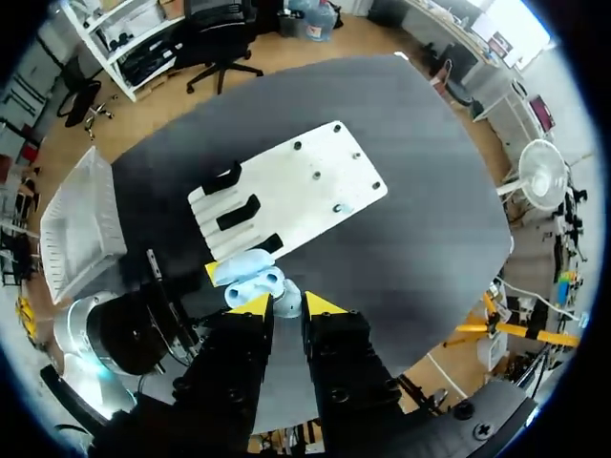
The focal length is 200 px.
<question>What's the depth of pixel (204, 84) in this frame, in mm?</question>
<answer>1198 mm</answer>
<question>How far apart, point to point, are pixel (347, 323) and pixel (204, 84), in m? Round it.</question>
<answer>1.75 m</answer>
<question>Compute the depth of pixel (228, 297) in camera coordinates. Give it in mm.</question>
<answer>145 mm</answer>
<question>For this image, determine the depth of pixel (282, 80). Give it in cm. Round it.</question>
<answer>35 cm</answer>
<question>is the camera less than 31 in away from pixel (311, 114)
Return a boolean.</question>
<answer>true</answer>
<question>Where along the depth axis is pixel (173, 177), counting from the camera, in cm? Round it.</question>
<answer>31 cm</answer>
